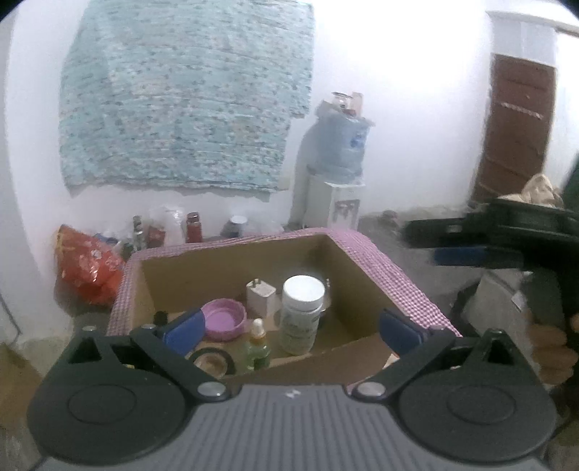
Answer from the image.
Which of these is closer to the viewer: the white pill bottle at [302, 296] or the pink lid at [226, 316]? white pill bottle
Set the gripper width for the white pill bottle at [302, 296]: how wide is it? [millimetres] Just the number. 62
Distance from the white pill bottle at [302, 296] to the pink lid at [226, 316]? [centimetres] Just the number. 18.2
